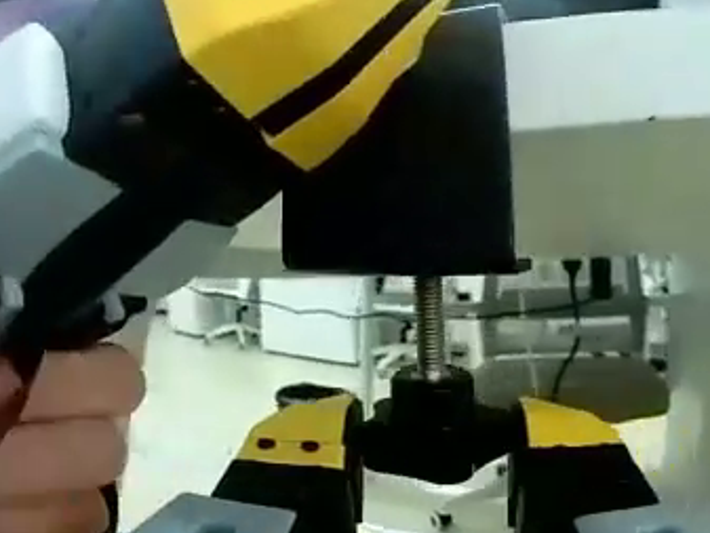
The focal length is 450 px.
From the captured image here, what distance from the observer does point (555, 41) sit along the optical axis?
72 millimetres

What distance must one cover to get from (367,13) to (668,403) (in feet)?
3.07

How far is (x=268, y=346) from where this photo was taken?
3369 mm

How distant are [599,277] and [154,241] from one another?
0.61 metres

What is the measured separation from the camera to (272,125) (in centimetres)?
7.1

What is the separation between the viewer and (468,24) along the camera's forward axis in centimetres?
7.8

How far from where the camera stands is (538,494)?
6.8 centimetres

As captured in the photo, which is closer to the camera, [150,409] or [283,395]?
[283,395]

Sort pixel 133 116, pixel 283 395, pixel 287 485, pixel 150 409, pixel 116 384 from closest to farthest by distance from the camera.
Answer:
pixel 133 116 → pixel 287 485 → pixel 116 384 → pixel 283 395 → pixel 150 409

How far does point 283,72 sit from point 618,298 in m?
1.30

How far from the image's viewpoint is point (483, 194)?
78 millimetres

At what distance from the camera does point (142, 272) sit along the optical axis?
0.09 metres

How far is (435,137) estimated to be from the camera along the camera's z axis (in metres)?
0.08

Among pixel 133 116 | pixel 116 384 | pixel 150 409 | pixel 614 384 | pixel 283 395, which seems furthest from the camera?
pixel 150 409

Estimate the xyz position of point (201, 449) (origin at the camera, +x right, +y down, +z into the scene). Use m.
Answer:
(-0.616, 0.725, 1.572)

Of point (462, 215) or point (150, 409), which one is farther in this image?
point (150, 409)

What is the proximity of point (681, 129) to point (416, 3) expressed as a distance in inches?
2.28

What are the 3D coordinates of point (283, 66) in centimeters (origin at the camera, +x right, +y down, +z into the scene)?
(-1.1, -2.8, 5.9)

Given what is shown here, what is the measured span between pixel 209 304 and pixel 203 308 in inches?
2.83

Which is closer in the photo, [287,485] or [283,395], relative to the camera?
[287,485]

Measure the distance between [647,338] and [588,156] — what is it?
1263 millimetres

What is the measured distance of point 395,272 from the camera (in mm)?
87

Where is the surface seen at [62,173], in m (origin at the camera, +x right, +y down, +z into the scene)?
(-0.043, -0.011, 0.054)
